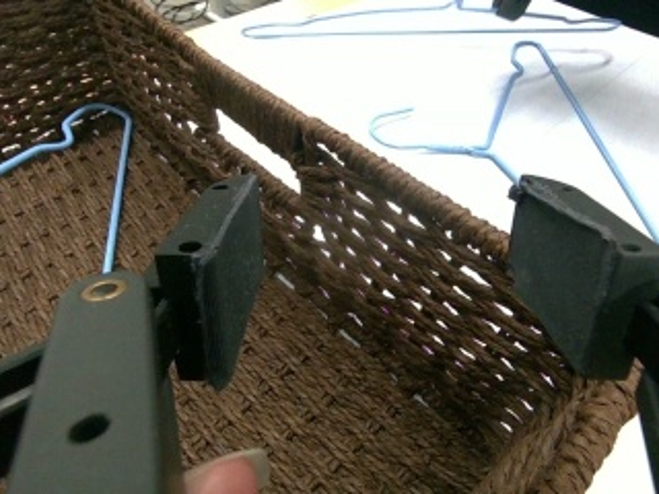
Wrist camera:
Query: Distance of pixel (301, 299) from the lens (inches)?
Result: Estimated at 10.3 inches.
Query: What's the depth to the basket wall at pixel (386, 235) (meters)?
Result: Close to 0.183 meters.
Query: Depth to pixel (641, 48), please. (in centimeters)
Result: 47.7 centimeters from the camera.
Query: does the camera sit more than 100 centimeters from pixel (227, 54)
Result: no
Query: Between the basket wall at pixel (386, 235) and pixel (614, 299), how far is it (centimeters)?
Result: My estimate is 11.1 centimeters.
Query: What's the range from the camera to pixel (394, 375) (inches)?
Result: Maybe 9.1 inches.
